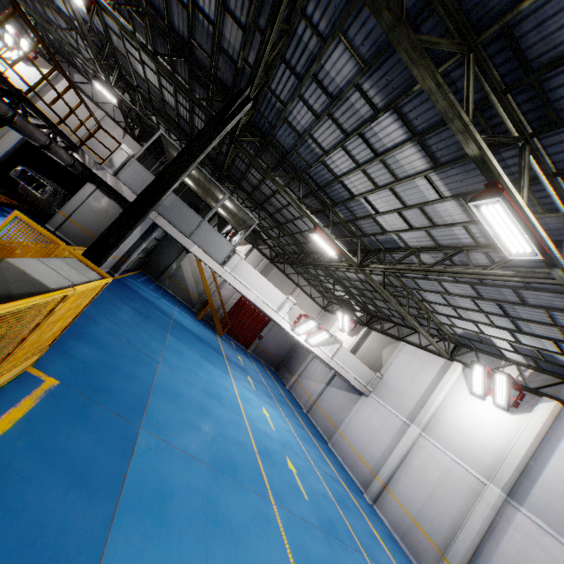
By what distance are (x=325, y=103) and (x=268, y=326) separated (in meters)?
22.2

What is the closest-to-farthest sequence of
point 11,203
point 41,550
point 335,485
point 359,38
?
point 41,550 → point 359,38 → point 335,485 → point 11,203

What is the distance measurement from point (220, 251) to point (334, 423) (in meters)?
13.3

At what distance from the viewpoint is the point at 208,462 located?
6945mm

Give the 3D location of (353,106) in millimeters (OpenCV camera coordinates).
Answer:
(1839, -4500, 7219)

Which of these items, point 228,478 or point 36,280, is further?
point 228,478

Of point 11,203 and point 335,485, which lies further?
point 11,203

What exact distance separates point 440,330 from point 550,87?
43.9 feet

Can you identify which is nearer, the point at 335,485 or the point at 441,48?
the point at 441,48

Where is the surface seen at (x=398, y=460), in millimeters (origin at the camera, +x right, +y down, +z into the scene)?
(5567, 8508, 13445)

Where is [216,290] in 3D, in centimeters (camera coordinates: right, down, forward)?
(-608, 78, 2611)

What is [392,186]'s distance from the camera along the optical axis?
859cm

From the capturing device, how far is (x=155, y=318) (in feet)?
47.9

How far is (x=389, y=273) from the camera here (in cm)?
1362

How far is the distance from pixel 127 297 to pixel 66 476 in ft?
37.4

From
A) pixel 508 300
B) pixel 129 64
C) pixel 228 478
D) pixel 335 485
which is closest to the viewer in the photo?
pixel 228 478

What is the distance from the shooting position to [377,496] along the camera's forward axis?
1321cm

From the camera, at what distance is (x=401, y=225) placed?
10062mm

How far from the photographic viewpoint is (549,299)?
817 cm

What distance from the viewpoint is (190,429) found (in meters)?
7.68

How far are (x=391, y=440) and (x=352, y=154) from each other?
45.5 feet

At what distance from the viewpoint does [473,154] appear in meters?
4.85

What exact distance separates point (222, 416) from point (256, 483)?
275 centimetres
